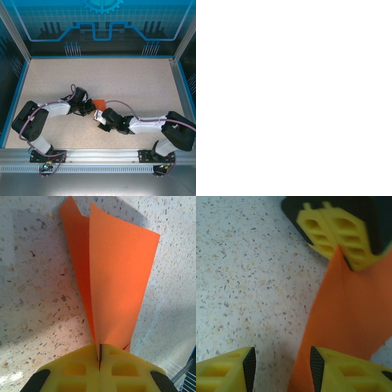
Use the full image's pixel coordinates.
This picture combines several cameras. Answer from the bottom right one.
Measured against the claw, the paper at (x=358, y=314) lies right.
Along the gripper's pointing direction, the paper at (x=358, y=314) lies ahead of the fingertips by 1.9 inches.
